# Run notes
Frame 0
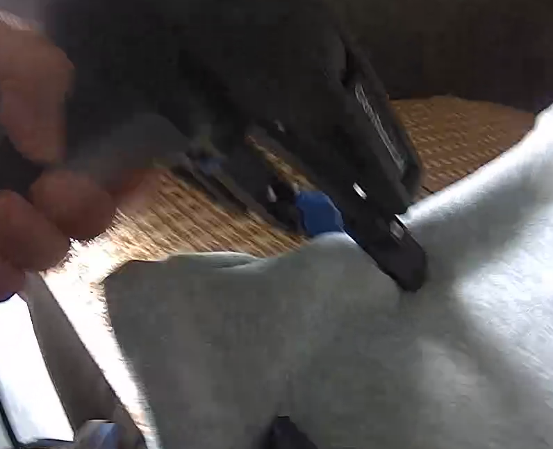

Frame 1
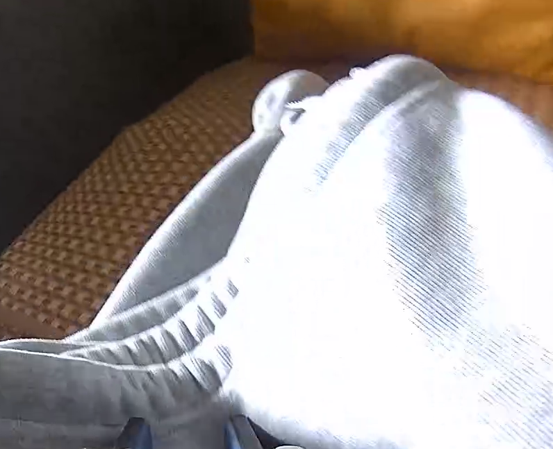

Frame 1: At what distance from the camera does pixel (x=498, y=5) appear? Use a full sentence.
Pixel (x=498, y=5) is at a depth of 38.2 cm.
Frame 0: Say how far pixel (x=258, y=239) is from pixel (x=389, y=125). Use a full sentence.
From pixel (x=258, y=239) to pixel (x=389, y=125) it is 16.6 cm.
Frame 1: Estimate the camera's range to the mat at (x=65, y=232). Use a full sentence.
The mat at (x=65, y=232) sits 42.6 cm from the camera.
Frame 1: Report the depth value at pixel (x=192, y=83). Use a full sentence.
Pixel (x=192, y=83) lies at roughly 63.6 cm from the camera.
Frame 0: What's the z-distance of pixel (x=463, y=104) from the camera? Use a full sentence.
The estimated depth of pixel (x=463, y=104) from the camera is 64.0 cm.
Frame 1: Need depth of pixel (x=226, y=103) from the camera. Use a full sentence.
In camera coordinates, pixel (x=226, y=103) has a depth of 52.5 cm.
